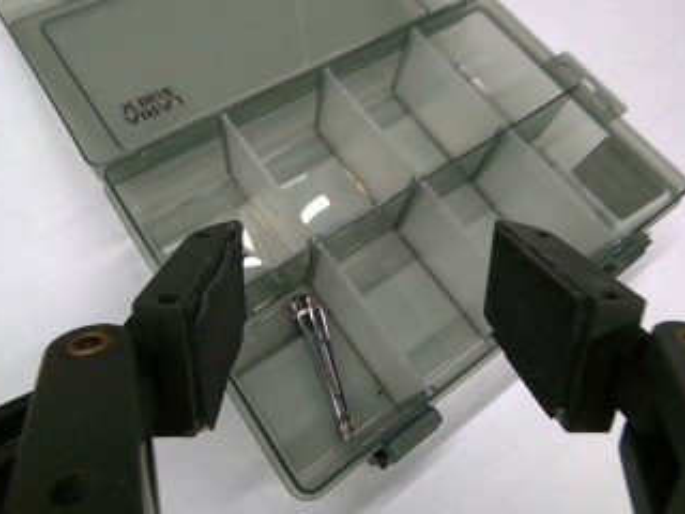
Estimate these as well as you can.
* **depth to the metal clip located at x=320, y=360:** 185 mm
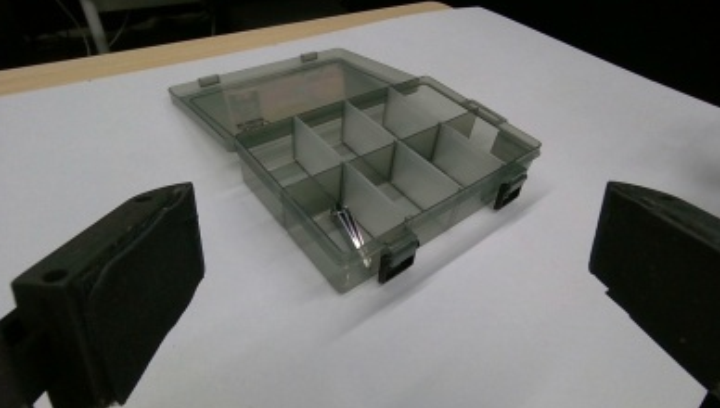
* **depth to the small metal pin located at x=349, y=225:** 283 mm
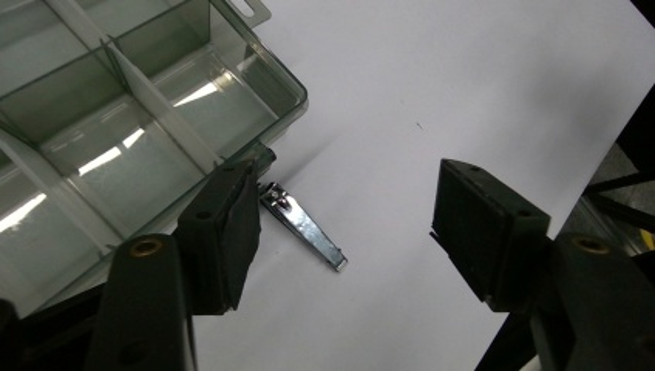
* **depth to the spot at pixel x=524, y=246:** 76 mm
